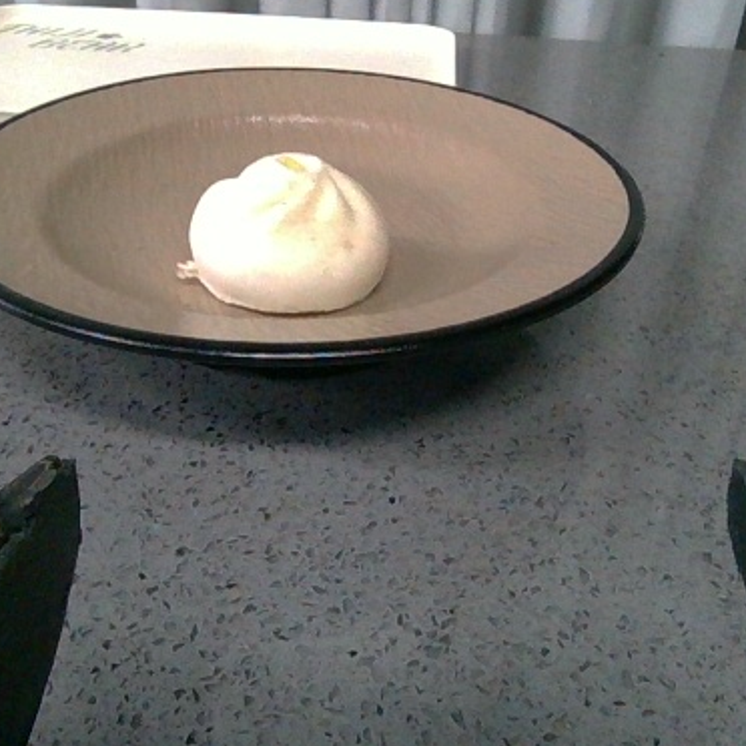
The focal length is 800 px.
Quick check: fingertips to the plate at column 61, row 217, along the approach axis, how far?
approximately 6.3 inches
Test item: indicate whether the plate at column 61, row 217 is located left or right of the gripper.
left
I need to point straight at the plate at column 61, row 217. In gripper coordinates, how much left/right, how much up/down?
3.6 inches left, 1.4 inches down
